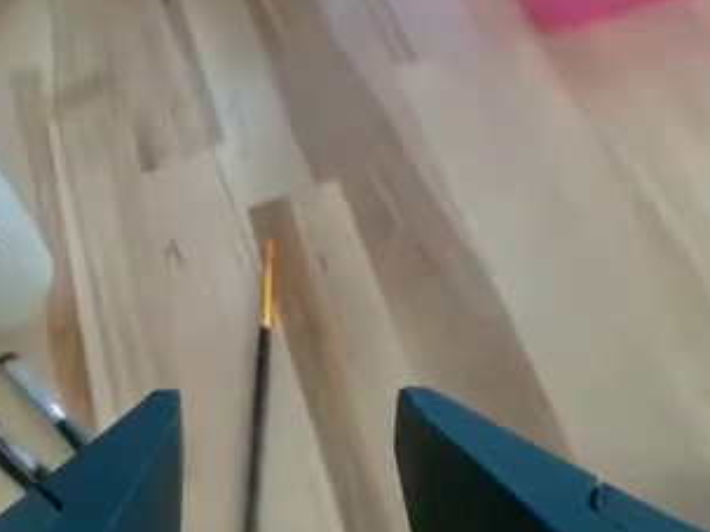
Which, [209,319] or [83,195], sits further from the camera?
[83,195]

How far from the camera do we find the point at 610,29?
0.370 meters

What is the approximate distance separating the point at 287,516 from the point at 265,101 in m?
0.196

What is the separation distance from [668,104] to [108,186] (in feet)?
0.831

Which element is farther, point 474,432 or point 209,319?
point 209,319

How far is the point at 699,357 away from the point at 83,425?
0.242 meters

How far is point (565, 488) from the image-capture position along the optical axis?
7.6 centimetres

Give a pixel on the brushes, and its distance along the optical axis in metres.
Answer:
[258, 404], 0.305 metres

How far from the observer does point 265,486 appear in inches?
11.50

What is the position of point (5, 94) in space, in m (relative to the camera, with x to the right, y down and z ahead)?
(-0.191, -0.094, 0.393)

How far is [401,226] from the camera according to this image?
1.104ft

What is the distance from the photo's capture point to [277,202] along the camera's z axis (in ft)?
1.139

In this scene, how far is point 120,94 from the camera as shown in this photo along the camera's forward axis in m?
0.384

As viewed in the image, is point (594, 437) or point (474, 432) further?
point (594, 437)

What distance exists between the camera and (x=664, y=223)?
32.7cm

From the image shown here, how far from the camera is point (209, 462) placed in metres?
0.297

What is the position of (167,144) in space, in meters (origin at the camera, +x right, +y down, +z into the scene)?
(-0.093, -0.060, 0.368)

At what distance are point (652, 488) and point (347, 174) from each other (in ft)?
0.570
